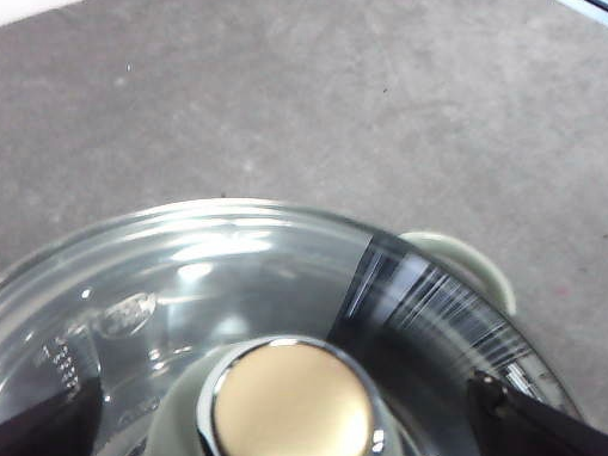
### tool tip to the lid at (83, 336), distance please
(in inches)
approx. 4.5 in

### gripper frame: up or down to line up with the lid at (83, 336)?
down

